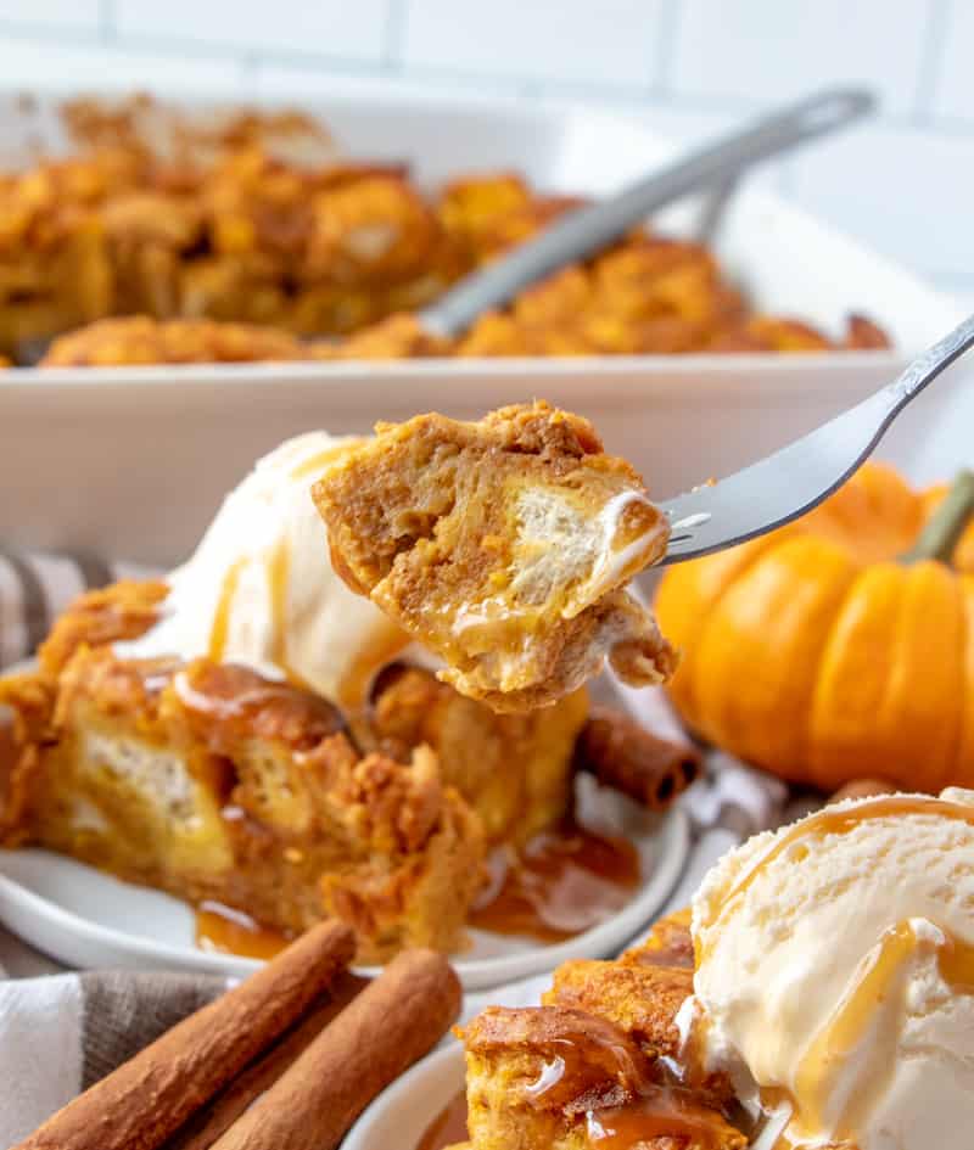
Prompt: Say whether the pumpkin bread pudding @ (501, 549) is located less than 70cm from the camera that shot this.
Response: Yes.

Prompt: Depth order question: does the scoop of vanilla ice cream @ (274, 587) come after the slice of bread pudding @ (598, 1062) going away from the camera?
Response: Yes.

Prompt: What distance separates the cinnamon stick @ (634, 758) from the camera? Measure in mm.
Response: 460mm.

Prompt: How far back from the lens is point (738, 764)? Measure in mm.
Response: 493mm.

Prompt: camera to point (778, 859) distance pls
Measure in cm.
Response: 33.4cm.

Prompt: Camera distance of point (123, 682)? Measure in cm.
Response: 43.5cm.

